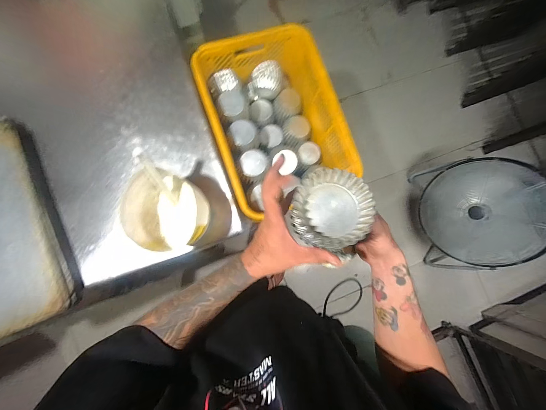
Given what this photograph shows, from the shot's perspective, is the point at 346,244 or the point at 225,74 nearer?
the point at 346,244

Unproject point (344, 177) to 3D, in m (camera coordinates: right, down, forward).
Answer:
(0.098, -0.038, 0.319)

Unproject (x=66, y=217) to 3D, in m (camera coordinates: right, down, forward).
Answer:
(-0.513, 0.030, 0.575)

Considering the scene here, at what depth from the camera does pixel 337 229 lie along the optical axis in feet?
1.04

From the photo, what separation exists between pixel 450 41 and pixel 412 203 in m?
1.11

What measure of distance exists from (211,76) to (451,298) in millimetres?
1760

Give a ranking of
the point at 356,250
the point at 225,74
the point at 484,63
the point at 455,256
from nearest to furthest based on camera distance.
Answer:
the point at 356,250, the point at 225,74, the point at 455,256, the point at 484,63

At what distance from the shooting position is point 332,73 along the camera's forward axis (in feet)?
5.70

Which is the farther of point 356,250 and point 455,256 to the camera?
point 455,256

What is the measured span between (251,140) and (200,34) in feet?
2.51

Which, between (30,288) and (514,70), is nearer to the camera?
(30,288)

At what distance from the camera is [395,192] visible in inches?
59.45

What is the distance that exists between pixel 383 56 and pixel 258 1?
0.92 m

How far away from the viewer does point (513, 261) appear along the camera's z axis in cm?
105.1

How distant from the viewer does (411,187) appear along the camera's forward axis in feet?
4.79

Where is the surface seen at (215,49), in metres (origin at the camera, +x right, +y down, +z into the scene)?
(-0.166, -0.450, 0.673)

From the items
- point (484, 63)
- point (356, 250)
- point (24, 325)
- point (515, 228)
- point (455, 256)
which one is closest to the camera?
point (356, 250)

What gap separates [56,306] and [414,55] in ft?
7.04

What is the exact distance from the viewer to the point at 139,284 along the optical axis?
931 millimetres

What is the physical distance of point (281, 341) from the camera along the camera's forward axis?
0.34m

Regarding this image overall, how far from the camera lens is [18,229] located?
538 mm

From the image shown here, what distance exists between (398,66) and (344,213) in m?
1.73

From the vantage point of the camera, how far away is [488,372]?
1.23 metres
